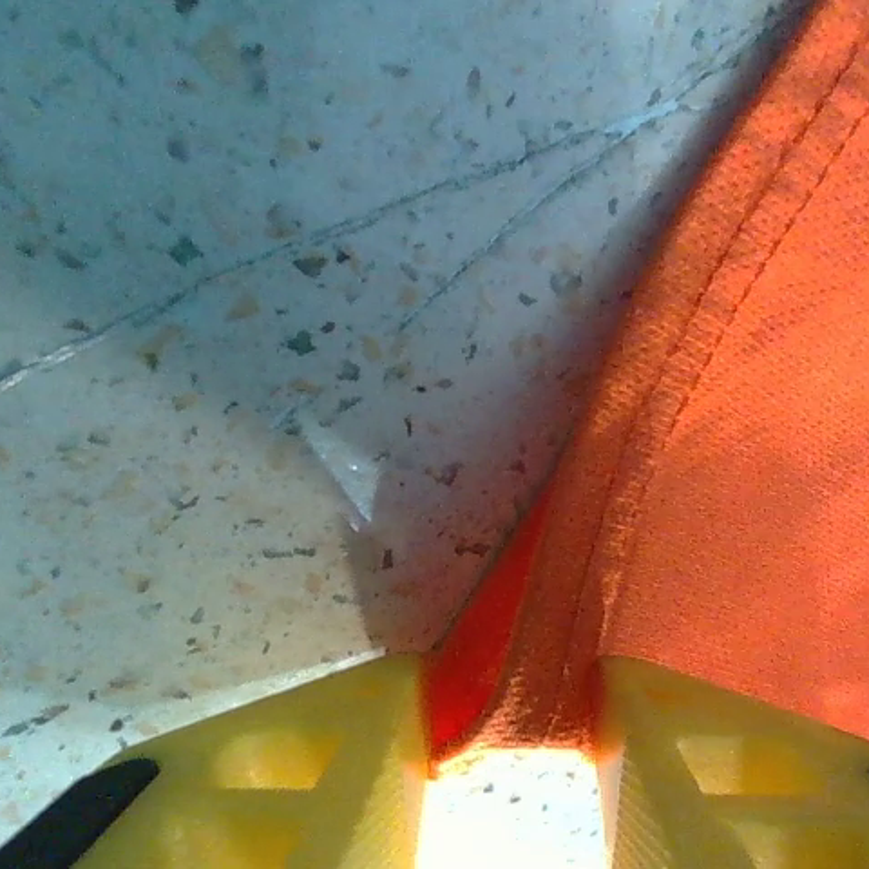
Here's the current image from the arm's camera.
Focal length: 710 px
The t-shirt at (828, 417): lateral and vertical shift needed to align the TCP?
48 millimetres right, then 27 millimetres up

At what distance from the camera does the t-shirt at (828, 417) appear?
106 millimetres

